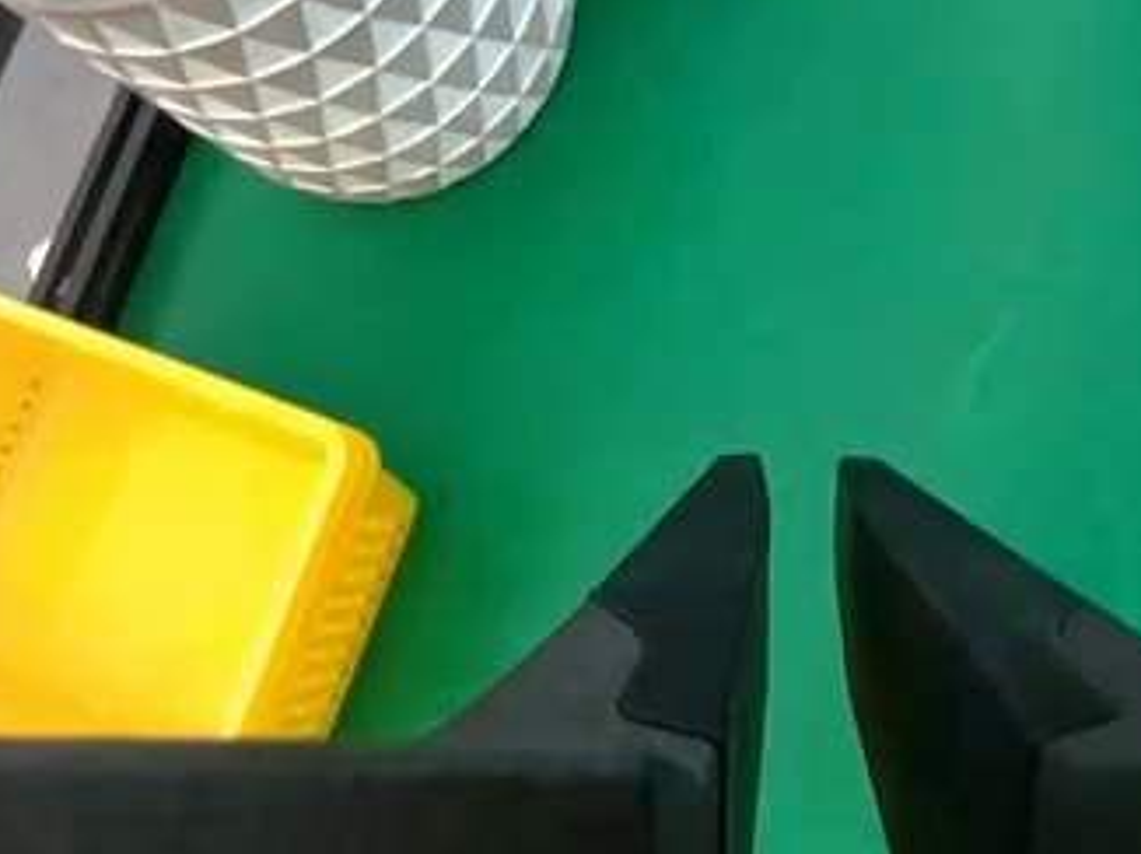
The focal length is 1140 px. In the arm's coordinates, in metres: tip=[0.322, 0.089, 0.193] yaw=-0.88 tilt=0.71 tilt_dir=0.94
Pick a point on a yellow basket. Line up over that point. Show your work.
Yellow basket: pixel (78, 547)
Going straight down, the gripper lands at: (904, 643)
Error right in the image ≈ -0.244 m
Error up in the image ≈ 0.030 m
Image right, in the arm's axes = (cos(yaw), sin(yaw)) = (cos(-0.88), sin(-0.88)) = (0.637, -0.771)
Image up, in the arm's axes = (-sin(yaw), cos(yaw)) = (0.771, 0.637)
Move = error right · image right + error up · image up = -0.244 · (0.637, -0.771) + 0.030 · (0.771, 0.637) = (-0.132, 0.207) m
Goal = tip + move = (0.322, 0.089) + (-0.132, 0.207) = (0.190, 0.296) m
Distance to move = √((-0.132)² + 0.207²) = 0.246 m
Lined up already (within 0.02 m)? 0.246 ≥ 0.02, so no
